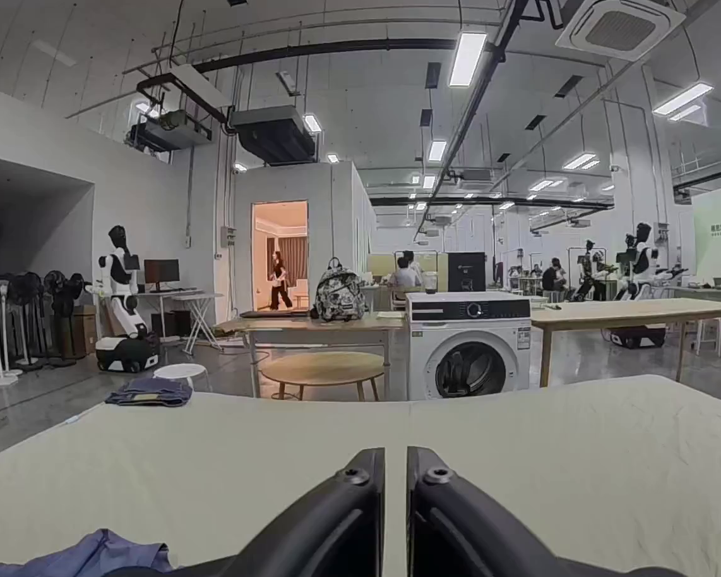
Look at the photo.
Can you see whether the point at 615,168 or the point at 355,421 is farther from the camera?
The point at 615,168.
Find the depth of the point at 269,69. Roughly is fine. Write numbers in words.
Six hundred fifty-two centimetres.
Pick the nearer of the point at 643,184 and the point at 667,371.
The point at 667,371.
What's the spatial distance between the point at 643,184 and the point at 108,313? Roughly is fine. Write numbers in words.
Nine hundred thirty-one centimetres.
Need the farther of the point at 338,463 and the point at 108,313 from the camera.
The point at 108,313.
